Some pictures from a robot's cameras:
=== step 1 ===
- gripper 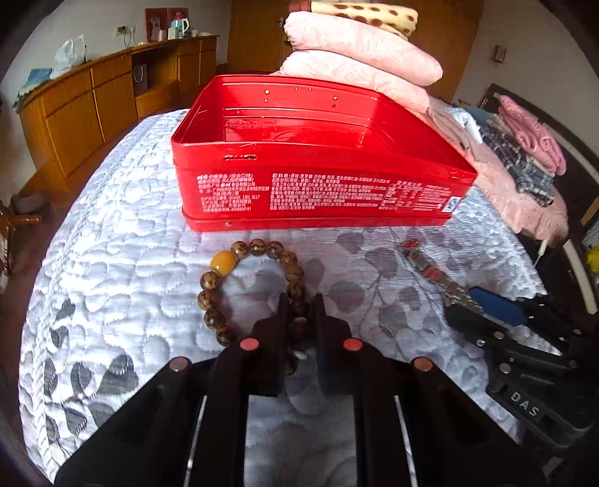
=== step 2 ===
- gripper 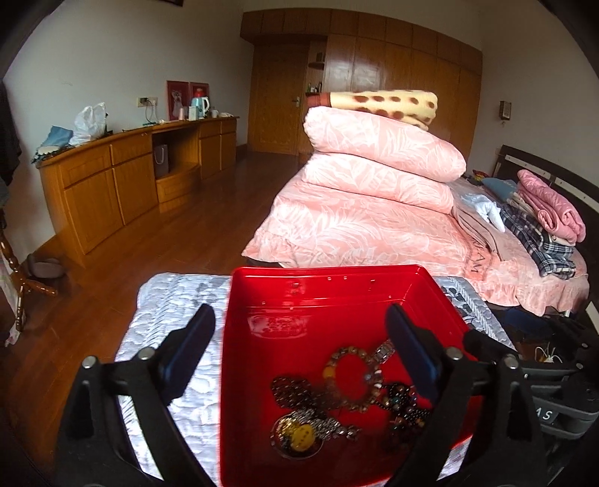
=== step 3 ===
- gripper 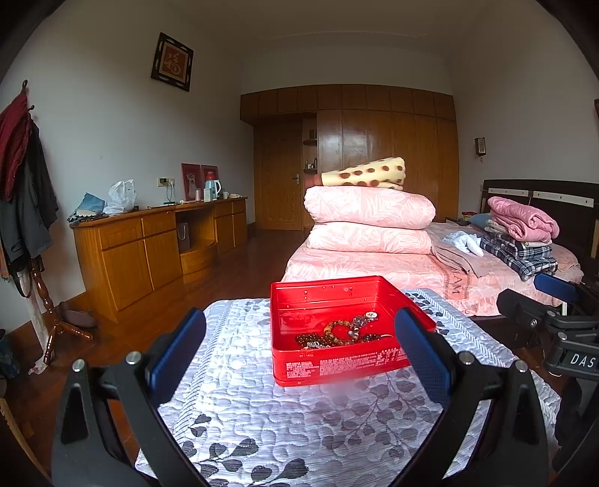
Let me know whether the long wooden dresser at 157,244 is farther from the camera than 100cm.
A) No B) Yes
B
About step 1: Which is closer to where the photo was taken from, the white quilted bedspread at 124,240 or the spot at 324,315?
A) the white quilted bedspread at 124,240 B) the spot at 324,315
B
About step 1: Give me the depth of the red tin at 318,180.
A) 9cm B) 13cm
B
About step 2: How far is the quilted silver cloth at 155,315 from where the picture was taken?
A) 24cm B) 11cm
A
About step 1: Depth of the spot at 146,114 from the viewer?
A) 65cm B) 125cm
B
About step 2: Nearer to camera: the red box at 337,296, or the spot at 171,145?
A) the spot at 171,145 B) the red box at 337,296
B
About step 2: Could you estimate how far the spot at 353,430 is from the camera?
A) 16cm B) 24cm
A
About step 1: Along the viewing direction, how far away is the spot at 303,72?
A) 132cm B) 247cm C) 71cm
C
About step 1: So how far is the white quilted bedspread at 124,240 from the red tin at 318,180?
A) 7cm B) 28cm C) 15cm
C
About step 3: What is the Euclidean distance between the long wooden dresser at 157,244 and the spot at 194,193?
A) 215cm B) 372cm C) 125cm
C
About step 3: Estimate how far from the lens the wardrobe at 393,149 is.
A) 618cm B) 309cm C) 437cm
B
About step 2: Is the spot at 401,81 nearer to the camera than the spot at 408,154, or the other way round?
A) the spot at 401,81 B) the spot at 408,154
B
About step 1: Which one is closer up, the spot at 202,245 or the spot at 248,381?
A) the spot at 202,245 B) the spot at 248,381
B
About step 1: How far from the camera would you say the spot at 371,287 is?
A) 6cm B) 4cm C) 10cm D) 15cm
D
